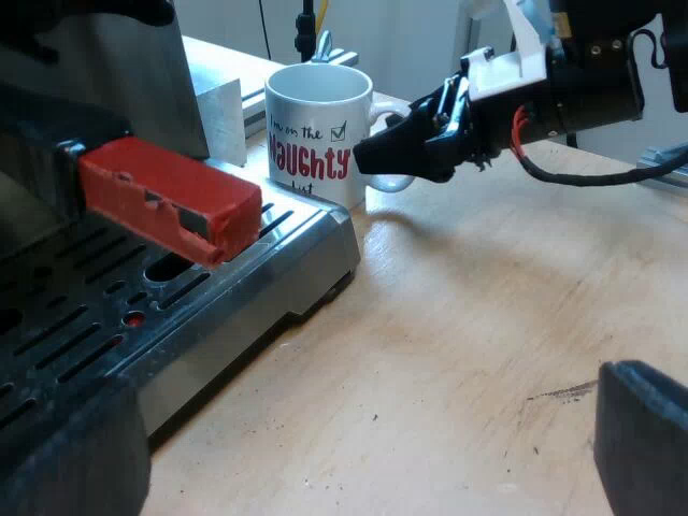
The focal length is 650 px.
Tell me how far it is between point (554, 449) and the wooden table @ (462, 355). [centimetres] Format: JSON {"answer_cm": 7.9}
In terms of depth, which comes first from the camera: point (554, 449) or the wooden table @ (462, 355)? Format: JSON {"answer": "point (554, 449)"}
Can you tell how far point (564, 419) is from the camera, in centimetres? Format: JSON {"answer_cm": 36.1}
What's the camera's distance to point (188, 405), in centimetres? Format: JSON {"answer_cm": 35.7}
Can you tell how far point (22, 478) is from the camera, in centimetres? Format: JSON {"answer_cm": 8.5}
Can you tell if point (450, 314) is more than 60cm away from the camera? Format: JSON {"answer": false}
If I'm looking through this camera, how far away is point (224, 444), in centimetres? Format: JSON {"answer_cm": 33.8}
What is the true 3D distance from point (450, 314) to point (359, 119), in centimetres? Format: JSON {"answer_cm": 15.9}
